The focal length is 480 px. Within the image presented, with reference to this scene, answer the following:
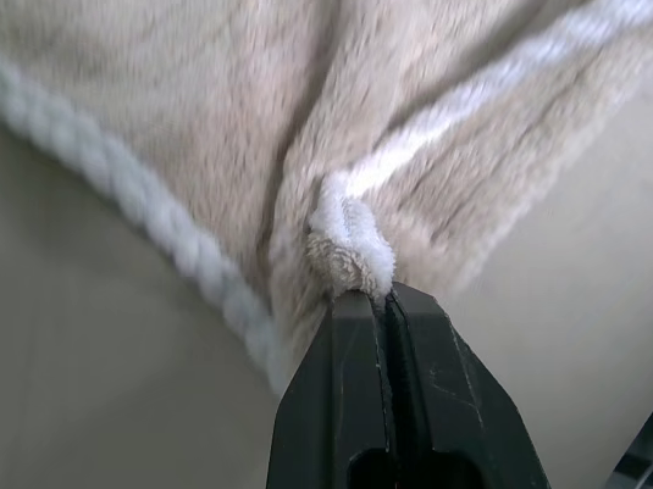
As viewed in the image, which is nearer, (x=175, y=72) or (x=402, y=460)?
(x=402, y=460)

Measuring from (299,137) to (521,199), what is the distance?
0.185 feet

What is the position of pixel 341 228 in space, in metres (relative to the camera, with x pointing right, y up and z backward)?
(0.003, 0.003, -0.096)

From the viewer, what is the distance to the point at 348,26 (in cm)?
11.2

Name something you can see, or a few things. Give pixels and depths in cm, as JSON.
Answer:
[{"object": "white hem", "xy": [352, 239], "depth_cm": 9.3}]

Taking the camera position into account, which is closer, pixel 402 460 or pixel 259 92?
pixel 402 460

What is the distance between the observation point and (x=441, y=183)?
11.3cm

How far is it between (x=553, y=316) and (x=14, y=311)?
0.133 metres

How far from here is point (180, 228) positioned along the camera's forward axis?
114 millimetres

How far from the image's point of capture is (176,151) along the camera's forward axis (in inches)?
4.58

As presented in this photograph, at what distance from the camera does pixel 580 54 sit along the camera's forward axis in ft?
0.395

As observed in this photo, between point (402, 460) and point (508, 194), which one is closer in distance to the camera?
point (402, 460)

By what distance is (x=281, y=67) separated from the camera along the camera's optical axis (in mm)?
117

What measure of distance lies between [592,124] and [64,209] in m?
0.134

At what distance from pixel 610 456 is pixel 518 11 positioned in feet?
0.385

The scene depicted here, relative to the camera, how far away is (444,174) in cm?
11.3

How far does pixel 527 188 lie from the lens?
0.118 metres

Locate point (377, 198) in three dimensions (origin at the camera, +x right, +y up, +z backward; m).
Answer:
(0.012, 0.010, -0.108)
